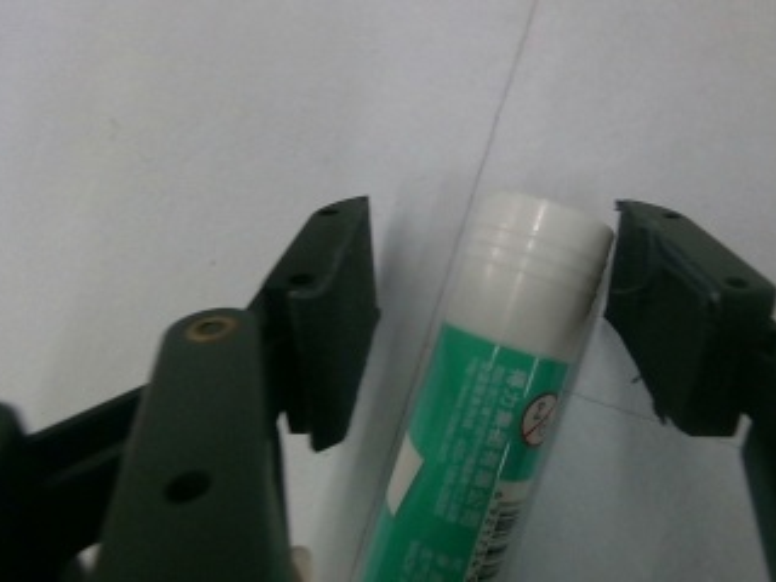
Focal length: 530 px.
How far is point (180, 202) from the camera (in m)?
0.120
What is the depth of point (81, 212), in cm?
12.2
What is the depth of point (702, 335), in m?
0.072
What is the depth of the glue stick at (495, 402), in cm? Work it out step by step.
Actual span ≈ 2.5 cm
Opposite edges: (420, 380), (555, 420)
Span in the image = √((555 - 420)² + (420 - 380)²) = 141 px
Distance from the camera = focal length · actual span / span in the image = 530 · 2.5 / 141 = 9.4 cm
